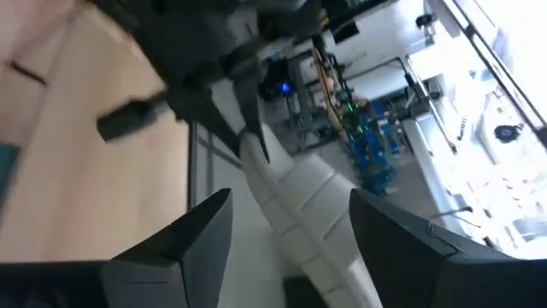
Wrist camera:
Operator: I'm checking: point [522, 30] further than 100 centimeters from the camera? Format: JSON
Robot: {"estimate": true}
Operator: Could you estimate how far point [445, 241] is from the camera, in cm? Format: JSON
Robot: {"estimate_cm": 6.7}
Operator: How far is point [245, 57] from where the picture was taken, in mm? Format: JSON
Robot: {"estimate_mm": 207}
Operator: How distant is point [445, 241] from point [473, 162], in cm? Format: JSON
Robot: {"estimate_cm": 519.3}
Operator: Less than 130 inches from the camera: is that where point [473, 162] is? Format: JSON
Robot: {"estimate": false}
